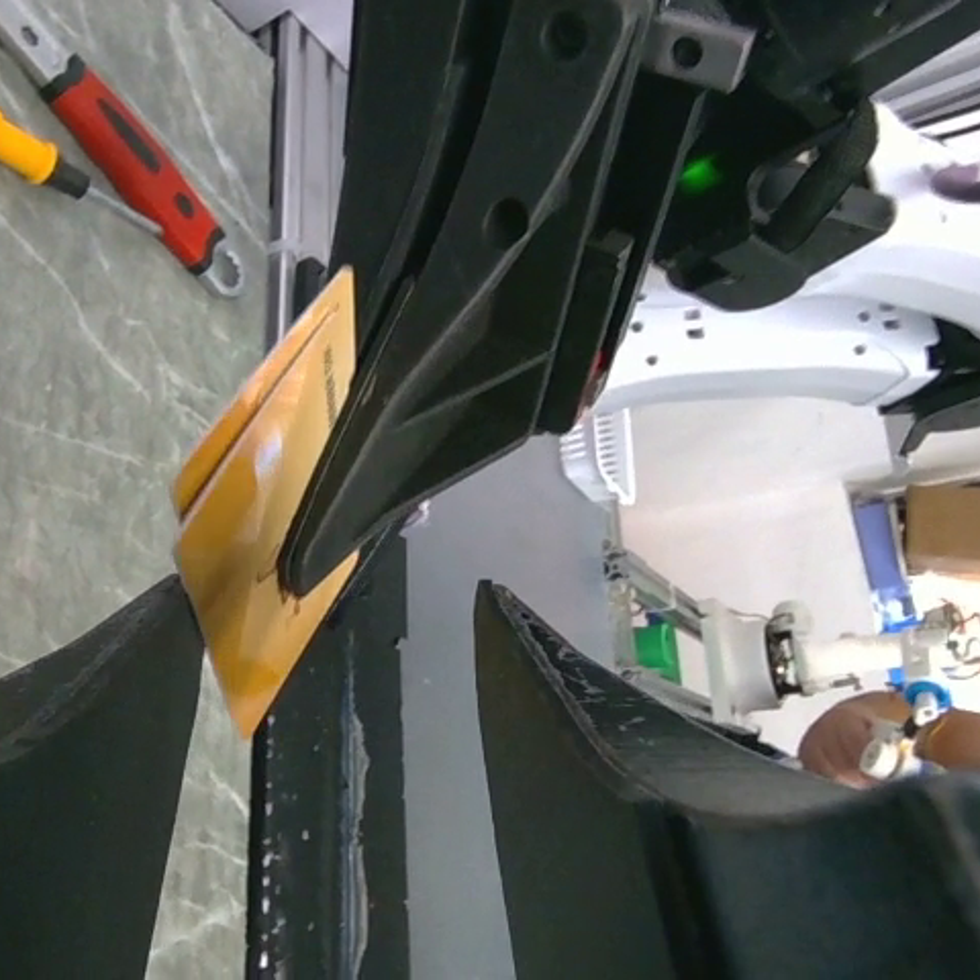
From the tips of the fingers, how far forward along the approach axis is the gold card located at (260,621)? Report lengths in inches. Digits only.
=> 0.4
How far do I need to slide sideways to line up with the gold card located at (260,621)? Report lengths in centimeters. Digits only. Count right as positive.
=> -1.7
